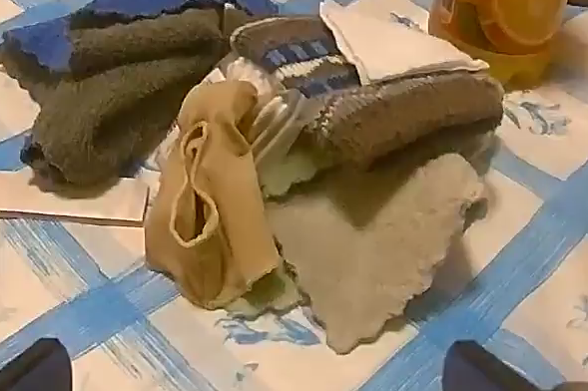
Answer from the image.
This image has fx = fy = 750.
- In which direction, leftward or rightward from the camera, would a sideways sweep of the striped knitted sock located at column 378, row 98 bring it into contact with the beige stocking?
- Leftward.
- Suppose a toss meant for the beige stocking hit the striped knitted sock located at column 378, row 98 instead. Did it go wide to the left or right of the target, as seen by the camera?
- Right.
